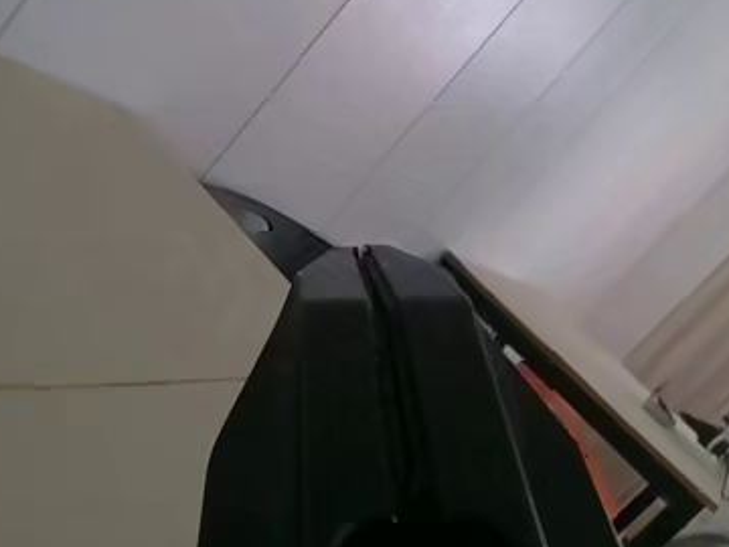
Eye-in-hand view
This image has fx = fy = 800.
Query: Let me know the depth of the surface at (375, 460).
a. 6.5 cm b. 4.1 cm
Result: a.
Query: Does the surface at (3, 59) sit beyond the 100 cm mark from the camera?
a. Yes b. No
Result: b.
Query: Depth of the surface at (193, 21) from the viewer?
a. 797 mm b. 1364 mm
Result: a.
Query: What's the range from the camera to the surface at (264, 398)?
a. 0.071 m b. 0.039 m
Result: a.
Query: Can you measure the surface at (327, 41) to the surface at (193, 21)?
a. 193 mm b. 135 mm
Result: a.
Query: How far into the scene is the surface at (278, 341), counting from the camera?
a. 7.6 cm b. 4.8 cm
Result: a.
